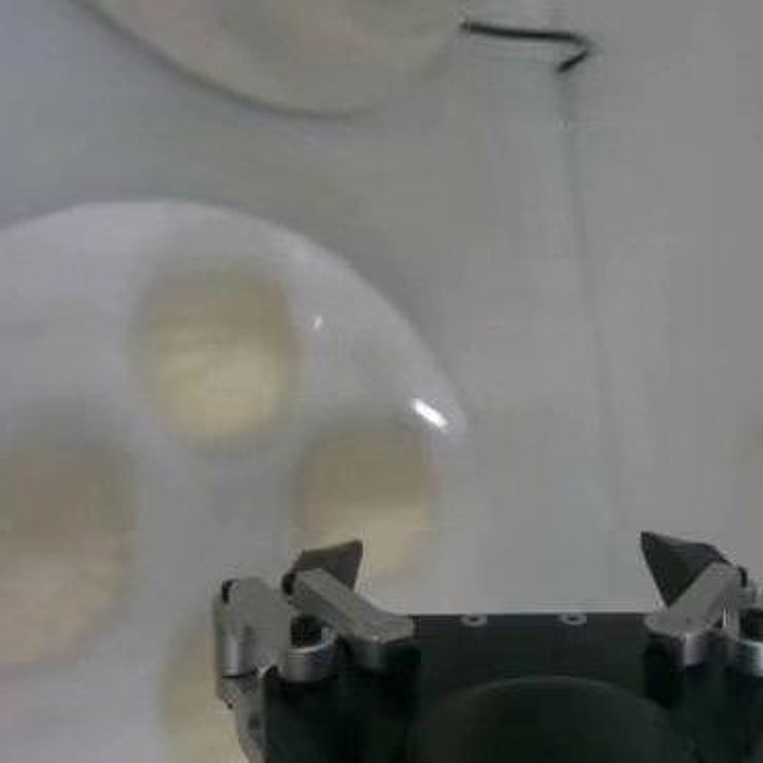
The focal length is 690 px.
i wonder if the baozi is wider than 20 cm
No.

